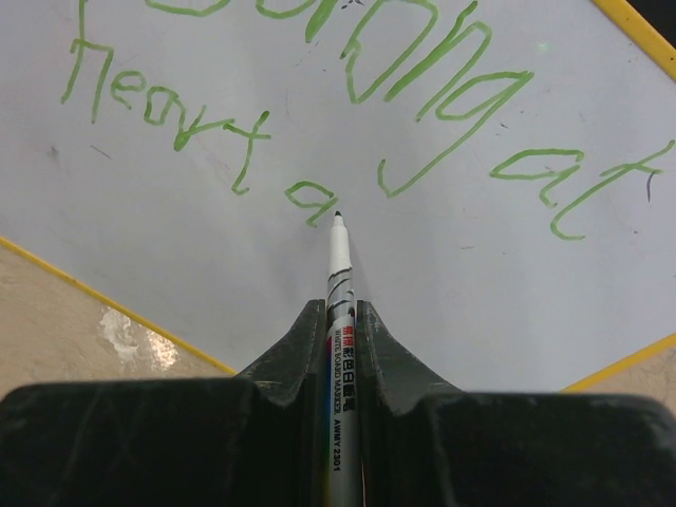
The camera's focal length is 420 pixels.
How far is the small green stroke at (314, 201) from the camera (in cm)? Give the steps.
Actual size ≈ 1.7 cm
Opposite edges: (300, 181), (323, 213)
Apparent size = √((323 - 300)² + (213 - 181)²) = 39 px
Depth = focal length × actual size / apparent size = 420 × 1.7 / 39 = 18.3 cm
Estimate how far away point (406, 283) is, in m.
0.197
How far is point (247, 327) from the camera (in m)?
0.236
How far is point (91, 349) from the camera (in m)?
0.266
